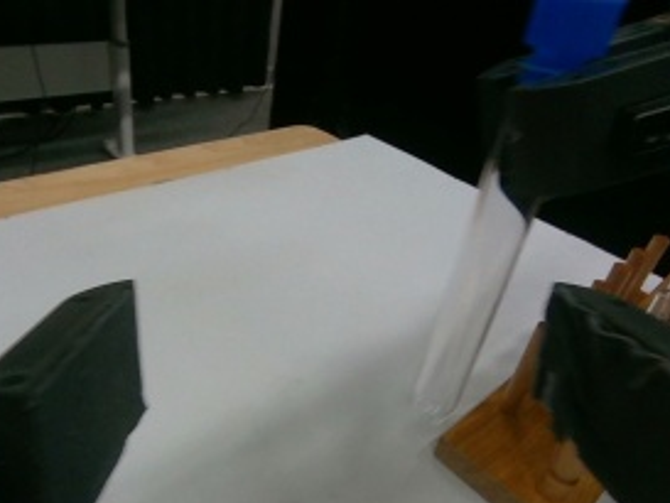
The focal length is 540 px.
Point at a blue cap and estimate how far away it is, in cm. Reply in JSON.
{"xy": [573, 25], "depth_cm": 10.6}
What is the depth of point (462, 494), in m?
0.254
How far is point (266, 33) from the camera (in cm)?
249.6
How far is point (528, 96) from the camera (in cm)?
10.5
